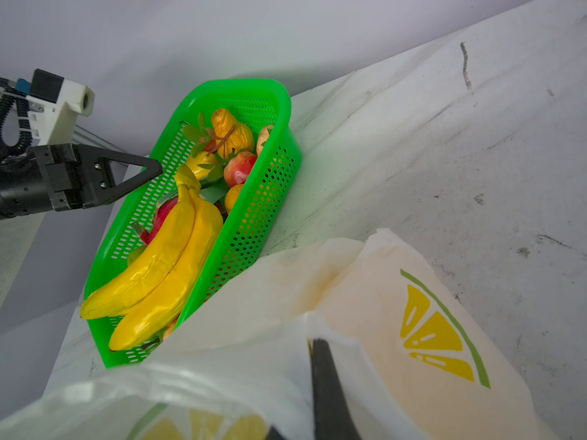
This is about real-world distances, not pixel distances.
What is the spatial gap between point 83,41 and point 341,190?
495mm

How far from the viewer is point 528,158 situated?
21.5 centimetres

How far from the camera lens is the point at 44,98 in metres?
0.274

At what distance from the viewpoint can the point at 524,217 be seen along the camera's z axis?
0.205m

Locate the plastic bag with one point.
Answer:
[380,305]

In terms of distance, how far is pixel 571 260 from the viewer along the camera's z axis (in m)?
0.180

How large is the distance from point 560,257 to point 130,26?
0.597m

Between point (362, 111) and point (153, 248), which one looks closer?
point (153, 248)

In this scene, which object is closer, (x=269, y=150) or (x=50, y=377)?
(x=269, y=150)

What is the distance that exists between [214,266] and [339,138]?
0.227 m

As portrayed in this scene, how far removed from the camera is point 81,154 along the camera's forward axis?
283mm

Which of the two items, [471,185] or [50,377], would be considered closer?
[471,185]

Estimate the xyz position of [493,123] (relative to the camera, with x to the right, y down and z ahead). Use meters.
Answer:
(0.207, -0.094, 0.240)

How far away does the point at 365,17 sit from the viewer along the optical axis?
12.56 inches

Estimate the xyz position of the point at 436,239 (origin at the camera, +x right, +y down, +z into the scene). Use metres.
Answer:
(0.143, 0.018, 0.238)

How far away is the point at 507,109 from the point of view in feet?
0.777

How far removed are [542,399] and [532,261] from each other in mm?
93

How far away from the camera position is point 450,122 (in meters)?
0.265
